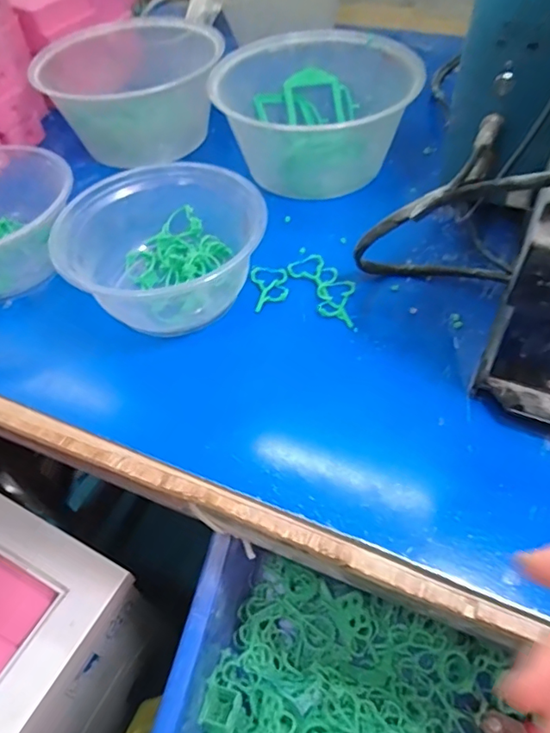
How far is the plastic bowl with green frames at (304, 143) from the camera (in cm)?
45.9
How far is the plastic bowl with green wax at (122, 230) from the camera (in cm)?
37.1
